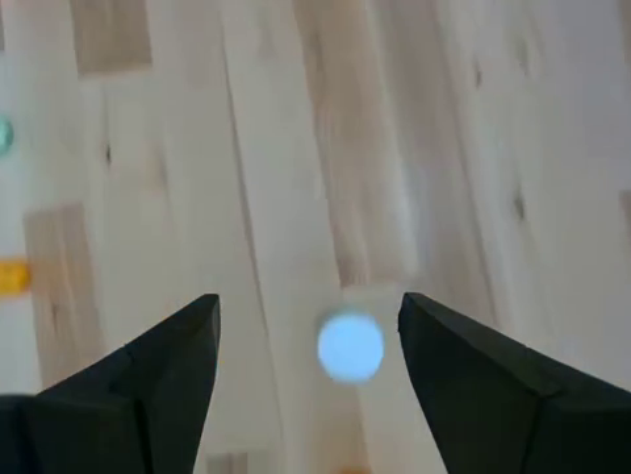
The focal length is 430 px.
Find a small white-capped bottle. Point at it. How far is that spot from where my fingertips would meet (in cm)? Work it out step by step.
Where the fingertips would meet: at (314, 310), depth ≈ 10.9 cm
Small white-capped bottle: at (350, 345), depth ≈ 16.9 cm
Ahead = object depth − fingertip depth = 16.9 − 10.9 = 6.0 cm
Right of the fingertips ≈ 2.0 cm
Down from the fingertips ≈ 2.4 cm
Distance = √(ahead² + right² + down²) = √(6.0² + 2.0² + 2.4²) = 6.8 cm
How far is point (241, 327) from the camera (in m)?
0.234
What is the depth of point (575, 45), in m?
0.231
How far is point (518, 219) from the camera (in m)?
0.227
